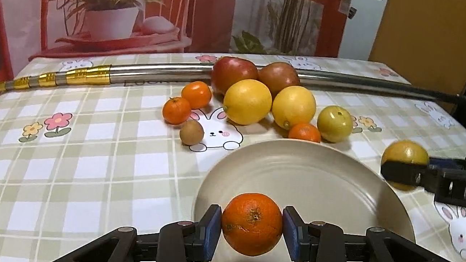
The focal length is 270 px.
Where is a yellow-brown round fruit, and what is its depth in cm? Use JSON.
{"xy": [404, 150], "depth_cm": 19.0}
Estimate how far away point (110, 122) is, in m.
0.304
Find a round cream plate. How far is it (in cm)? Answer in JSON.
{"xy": [328, 186], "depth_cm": 26.9}
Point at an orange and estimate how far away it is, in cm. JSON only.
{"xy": [252, 222], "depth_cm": 13.7}
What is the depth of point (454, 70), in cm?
57.5
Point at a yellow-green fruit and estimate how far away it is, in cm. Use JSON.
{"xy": [334, 121], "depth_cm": 31.9}
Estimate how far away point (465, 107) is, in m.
0.614
